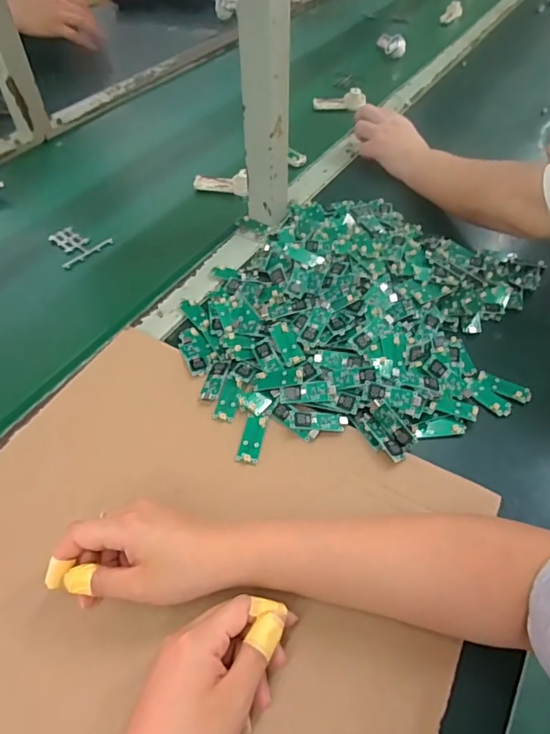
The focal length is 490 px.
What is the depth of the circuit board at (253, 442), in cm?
43.2
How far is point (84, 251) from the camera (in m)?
0.611
